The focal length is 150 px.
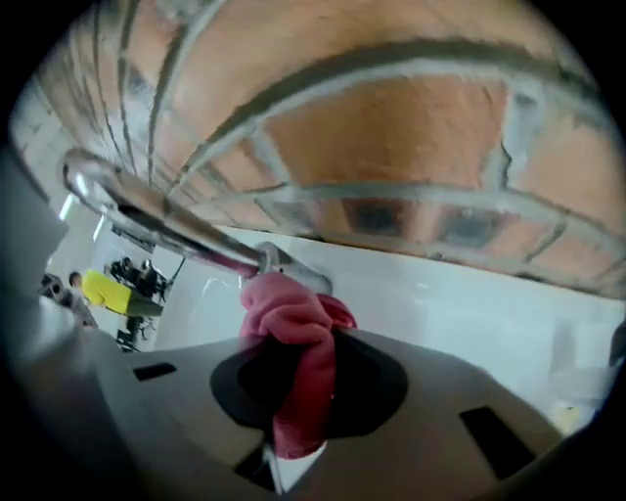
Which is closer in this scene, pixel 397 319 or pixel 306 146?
pixel 306 146

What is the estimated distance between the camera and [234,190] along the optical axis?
13.4 cm

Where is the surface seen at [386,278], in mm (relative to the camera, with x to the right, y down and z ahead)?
(73, 30, 136)

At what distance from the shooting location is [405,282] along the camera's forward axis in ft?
0.41

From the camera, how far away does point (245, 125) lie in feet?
0.21

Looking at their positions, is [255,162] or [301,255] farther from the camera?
[301,255]

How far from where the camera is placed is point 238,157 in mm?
88

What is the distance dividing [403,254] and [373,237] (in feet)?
0.12

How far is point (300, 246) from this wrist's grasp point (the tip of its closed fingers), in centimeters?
9.9

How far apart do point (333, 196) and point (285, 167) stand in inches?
1.41

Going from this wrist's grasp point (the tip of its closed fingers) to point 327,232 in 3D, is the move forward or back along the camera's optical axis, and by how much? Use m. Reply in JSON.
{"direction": "forward", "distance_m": 0.037}

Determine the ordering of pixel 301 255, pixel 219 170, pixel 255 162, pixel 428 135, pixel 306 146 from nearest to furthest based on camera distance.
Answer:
pixel 428 135 < pixel 306 146 < pixel 255 162 < pixel 219 170 < pixel 301 255

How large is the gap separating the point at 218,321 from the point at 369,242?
348 mm

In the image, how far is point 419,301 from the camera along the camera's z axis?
0.12 m

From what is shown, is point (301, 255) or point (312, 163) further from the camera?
point (301, 255)

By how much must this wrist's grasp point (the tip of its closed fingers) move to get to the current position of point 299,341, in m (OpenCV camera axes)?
(-0.001, 0.004, -0.026)

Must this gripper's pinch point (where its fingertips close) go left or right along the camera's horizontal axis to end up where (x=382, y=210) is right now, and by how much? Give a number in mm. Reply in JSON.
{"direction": "right", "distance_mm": 51}

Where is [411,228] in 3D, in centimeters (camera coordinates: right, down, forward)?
(6.7, -1.3, 8.9)

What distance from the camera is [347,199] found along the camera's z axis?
0.301 feet

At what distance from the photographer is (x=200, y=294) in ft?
1.13

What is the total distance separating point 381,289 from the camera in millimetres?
138

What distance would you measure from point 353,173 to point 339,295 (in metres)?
0.13

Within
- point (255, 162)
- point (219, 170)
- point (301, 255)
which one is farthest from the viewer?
point (301, 255)

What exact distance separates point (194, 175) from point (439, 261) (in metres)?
0.26

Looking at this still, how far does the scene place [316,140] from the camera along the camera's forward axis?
6.2cm

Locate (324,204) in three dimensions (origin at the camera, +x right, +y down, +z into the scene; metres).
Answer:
(0.008, -0.032, 0.106)

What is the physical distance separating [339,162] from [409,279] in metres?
0.12
